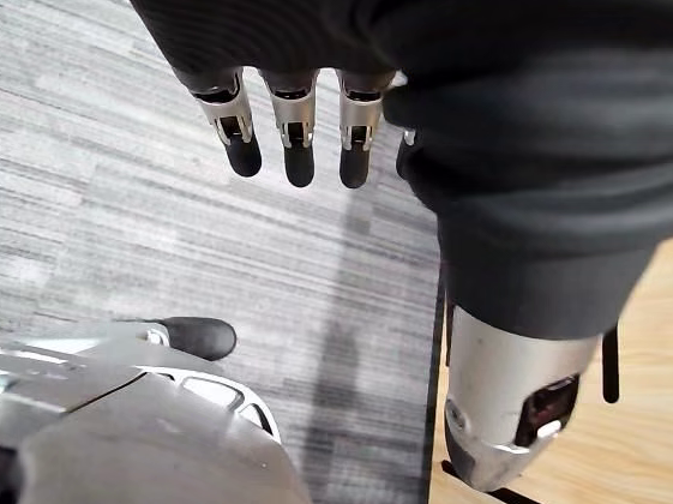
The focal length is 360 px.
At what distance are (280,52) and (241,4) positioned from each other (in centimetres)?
1.4

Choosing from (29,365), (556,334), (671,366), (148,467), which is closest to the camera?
(556,334)

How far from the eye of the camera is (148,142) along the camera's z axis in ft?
2.020

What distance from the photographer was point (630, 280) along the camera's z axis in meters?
0.065

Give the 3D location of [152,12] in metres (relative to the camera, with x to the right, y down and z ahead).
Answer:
(-0.038, -0.049, 0.078)

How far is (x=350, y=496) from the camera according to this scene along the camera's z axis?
1.867ft

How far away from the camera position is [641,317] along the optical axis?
0.338 meters

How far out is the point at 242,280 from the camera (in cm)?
61.0

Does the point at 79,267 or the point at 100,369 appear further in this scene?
the point at 79,267

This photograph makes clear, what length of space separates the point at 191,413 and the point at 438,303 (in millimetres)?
588

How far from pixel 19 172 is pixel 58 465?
599 millimetres

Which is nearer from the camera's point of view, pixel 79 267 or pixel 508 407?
pixel 508 407

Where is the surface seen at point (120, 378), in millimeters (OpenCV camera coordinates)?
(-125, 74, 208)

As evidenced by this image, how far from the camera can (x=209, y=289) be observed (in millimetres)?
589

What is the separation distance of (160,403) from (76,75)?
2.104 ft

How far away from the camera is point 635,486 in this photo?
0.311 meters

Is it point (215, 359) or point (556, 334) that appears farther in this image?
point (215, 359)

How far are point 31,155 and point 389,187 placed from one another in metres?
0.599

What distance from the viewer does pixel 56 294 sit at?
0.520 meters

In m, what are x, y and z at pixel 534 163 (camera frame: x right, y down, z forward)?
(0.029, -0.013, 0.054)

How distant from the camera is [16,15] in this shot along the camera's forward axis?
0.593 metres

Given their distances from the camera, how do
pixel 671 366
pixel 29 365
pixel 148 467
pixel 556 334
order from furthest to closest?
pixel 671 366 > pixel 29 365 > pixel 148 467 > pixel 556 334

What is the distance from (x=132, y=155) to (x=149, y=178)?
0.043 metres
